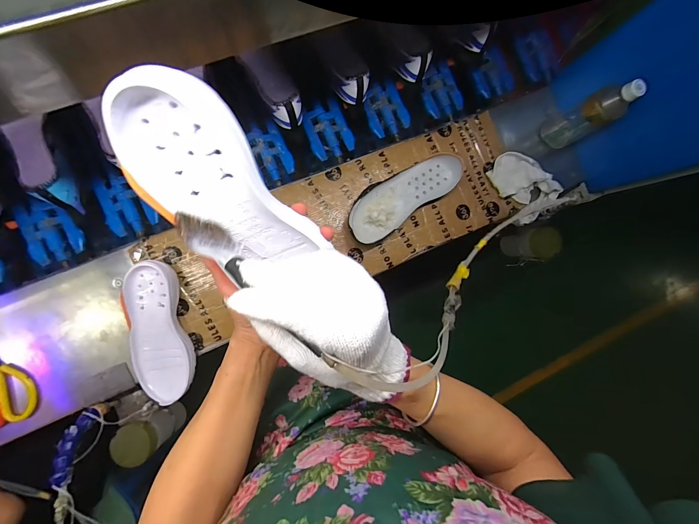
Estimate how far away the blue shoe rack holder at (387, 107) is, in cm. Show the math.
Edge pixels: (385, 81), (385, 138)
True span: about 12.1 cm
Apparent span = 138 - 81 = 57 px
Focal length: about 300 px
Depth = focal length * true span / apparent span = 300 * 12.1 / 57 = 63.7 cm
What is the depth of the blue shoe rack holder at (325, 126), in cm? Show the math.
Edge pixels: (315, 105), (340, 158)
True span: about 12.3 cm
Apparent span = sqrt((340 - 315)^2 + (158 - 105)^2) = 59 px
Depth = focal length * true span / apparent span = 300 * 12.3 / 59 = 62.5 cm
